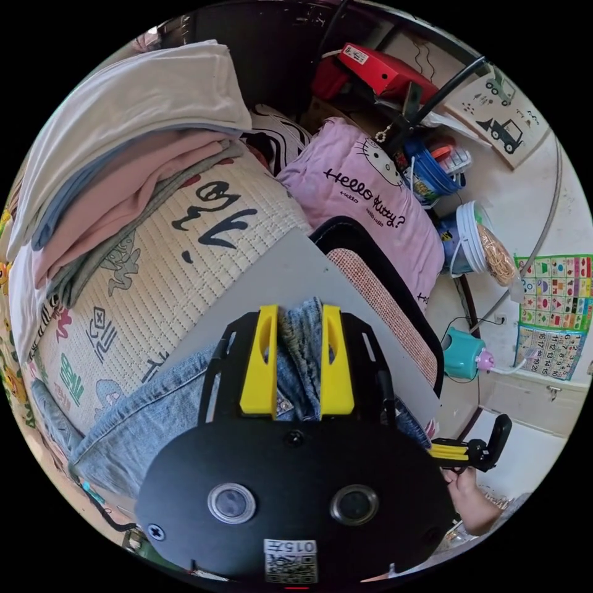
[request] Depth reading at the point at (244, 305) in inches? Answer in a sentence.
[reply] The distance between the lens and the point at (244, 305) is 7.3 inches.
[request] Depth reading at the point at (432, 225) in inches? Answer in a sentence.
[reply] The distance between the lens and the point at (432, 225) is 23.5 inches.
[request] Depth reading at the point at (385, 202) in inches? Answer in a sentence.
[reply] The distance between the lens and the point at (385, 202) is 20.5 inches.
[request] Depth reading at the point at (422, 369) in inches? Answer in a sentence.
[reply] The distance between the lens and the point at (422, 369) is 9.9 inches.
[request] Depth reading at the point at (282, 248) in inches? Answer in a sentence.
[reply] The distance between the lens and the point at (282, 248) is 7.6 inches.
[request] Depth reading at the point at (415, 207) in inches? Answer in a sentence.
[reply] The distance between the lens and the point at (415, 207) is 21.7 inches.
